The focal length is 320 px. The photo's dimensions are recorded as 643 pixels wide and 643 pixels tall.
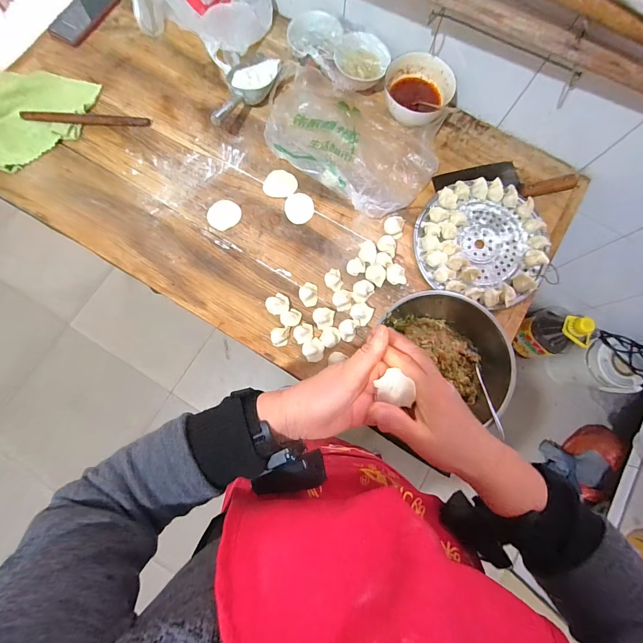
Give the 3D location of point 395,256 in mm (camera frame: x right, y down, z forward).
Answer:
(149, -132, 646)

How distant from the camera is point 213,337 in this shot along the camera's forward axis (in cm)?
127.6

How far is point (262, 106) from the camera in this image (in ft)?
2.312

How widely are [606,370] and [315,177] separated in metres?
1.156

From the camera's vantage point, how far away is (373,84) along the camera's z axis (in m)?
0.687

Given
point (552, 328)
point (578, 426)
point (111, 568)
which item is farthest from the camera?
point (578, 426)

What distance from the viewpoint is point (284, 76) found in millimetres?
697

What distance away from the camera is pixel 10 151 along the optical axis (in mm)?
683

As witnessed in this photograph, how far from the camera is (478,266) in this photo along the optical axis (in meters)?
0.643

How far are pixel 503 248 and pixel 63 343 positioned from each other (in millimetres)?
1619

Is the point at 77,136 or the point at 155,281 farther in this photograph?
the point at 77,136

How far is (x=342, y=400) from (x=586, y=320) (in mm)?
1105

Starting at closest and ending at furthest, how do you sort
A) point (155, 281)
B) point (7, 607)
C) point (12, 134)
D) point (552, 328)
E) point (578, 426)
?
point (7, 607) → point (155, 281) → point (12, 134) → point (552, 328) → point (578, 426)

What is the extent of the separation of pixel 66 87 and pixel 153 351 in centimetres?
113.5

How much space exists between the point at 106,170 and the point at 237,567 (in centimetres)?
78.7

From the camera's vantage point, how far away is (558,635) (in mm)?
219

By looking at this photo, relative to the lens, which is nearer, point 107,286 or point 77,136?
point 77,136

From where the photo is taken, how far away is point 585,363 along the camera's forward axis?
1.134 meters

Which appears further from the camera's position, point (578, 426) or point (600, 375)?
point (578, 426)

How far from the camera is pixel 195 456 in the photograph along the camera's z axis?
27.8 centimetres

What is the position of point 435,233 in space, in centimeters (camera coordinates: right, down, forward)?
(22.6, -17.6, 63.7)

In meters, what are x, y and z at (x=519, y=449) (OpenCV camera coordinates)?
(0.830, 0.535, 1.340)

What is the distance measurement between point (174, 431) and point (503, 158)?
798 mm
